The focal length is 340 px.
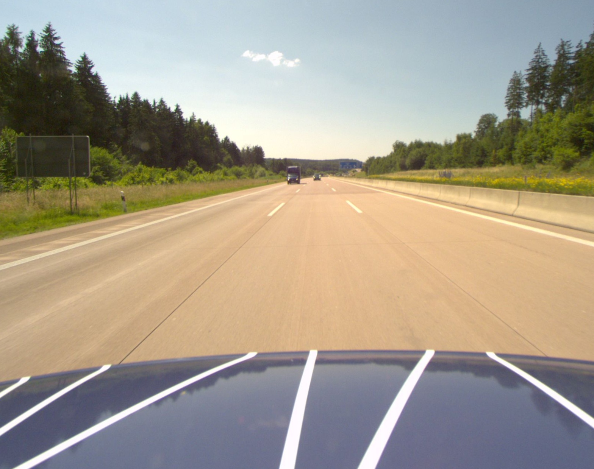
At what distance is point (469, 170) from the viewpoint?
68256 millimetres

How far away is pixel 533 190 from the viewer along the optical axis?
10.8 metres

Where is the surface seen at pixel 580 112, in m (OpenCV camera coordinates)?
(43.39, -18.39, 48.16)

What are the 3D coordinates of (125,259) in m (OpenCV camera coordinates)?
(-3.56, 0.47, 7.60)

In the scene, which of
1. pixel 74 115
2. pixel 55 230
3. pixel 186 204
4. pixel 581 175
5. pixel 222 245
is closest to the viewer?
pixel 222 245

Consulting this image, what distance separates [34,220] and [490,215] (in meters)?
16.9

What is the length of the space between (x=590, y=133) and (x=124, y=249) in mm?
58089

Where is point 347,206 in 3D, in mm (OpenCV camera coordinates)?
(2600, -1487, 17205)

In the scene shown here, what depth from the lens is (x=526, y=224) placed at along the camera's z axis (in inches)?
390

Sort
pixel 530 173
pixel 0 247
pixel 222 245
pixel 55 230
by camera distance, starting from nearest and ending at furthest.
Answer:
pixel 222 245
pixel 0 247
pixel 55 230
pixel 530 173

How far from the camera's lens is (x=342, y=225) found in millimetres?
11019

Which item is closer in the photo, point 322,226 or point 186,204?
point 322,226

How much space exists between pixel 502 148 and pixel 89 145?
8062 cm

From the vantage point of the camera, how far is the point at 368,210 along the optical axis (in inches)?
590

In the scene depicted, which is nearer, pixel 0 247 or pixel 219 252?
pixel 219 252

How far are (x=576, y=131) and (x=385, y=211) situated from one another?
4965cm

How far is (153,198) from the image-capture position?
78.6ft

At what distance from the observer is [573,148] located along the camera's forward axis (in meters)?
46.5

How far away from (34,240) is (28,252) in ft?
6.78

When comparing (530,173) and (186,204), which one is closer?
(186,204)

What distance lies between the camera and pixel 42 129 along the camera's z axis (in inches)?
2842

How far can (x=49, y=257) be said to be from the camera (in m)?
8.19

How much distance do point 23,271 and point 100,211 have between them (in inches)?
462
